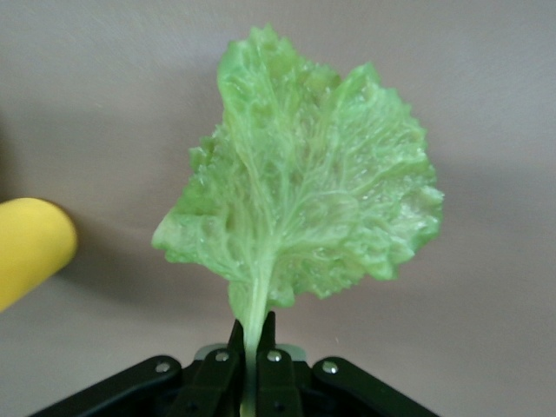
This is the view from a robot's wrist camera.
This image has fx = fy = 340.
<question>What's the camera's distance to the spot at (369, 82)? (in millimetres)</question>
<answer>137 millimeters</answer>
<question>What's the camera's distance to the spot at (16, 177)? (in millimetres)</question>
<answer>195 millimeters</answer>
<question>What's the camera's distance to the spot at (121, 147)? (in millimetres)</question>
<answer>187 millimeters</answer>
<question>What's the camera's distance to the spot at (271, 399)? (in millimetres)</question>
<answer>89 millimeters</answer>
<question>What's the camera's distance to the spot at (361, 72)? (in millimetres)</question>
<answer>136 millimeters</answer>
